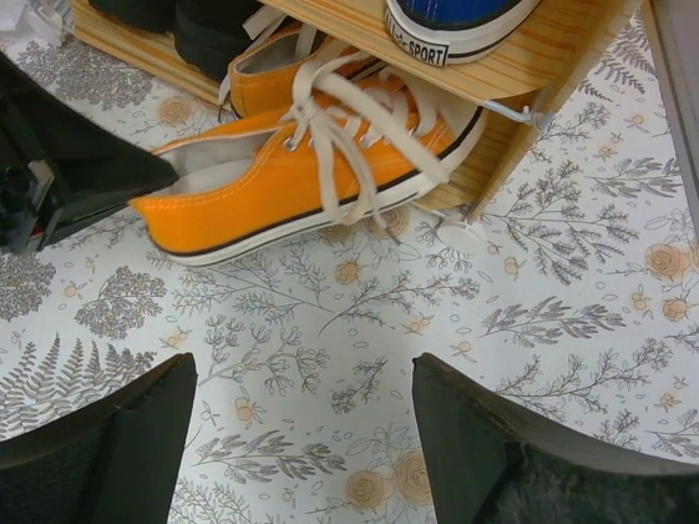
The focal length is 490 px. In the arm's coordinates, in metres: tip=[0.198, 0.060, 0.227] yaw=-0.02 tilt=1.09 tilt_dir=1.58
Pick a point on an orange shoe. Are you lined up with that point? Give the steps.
Orange shoe: pixel (354, 152)
Spot straight below the gripper: (319, 394)
Gap right in the picture ≈ 0.023 m
Gap up in the picture ≈ 0.136 m
Picture right, in the arm's axes = (cos(yaw), sin(yaw)) = (cos(-0.02), sin(-0.02)) = (1.000, -0.020)
Picture up, in the arm's axes = (-sin(yaw), cos(yaw)) = (0.020, 1.000)
Move = gap right × picture right + gap up × picture up = 0.023 × (1.000, -0.020) + 0.136 × (0.020, 1.000) = (0.026, 0.136) m
New position = tip + move = (0.198, 0.060) + (0.026, 0.136) = (0.224, 0.196) m
Length of the move = √(0.026² + 0.136²) = 0.138 m
Lined up (within 0.02 m)? 0.138 ≥ 0.02, so no
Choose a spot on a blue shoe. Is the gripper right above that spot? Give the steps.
Blue shoe: pixel (442, 31)
Spot straight below the gripper: (319, 394)
Gap right in the picture ≈ 0.063 m
Gap up in the picture ≈ 0.161 m
Picture right, in the arm's axes = (cos(yaw), sin(yaw)) = (cos(-0.02), sin(-0.02)) = (1.000, -0.020)
Picture up, in the arm's axes = (-sin(yaw), cos(yaw)) = (0.020, 1.000)
Move = gap right × picture right + gap up × picture up = 0.063 × (1.000, -0.020) + 0.161 × (0.020, 1.000) = (0.066, 0.160) m
New position = tip + move = (0.198, 0.060) + (0.066, 0.160) = (0.264, 0.220) m
Length of the move = √(0.066² + 0.160²) = 0.173 m
Lined up (within 0.02 m)? 0.173 ≥ 0.02, so no
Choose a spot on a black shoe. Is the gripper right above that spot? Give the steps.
Black shoe: pixel (209, 34)
Spot straight below the gripper: (319, 394)
Gap right in the picture ≈ -0.080 m
Gap up in the picture ≈ 0.262 m
Picture right, in the arm's axes = (cos(yaw), sin(yaw)) = (cos(-0.02), sin(-0.02)) = (1.000, -0.020)
Picture up, in the arm's axes = (-sin(yaw), cos(yaw)) = (0.020, 1.000)
Move = gap right × picture right + gap up × picture up = -0.080 × (1.000, -0.020) + 0.262 × (0.020, 1.000) = (-0.075, 0.264) m
New position = tip + move = (0.198, 0.060) + (-0.075, 0.264) = (0.123, 0.324) m
Length of the move = √((-0.075)² + 0.264²) = 0.274 m
Lined up (within 0.02 m)? 0.274 ≥ 0.02, so no
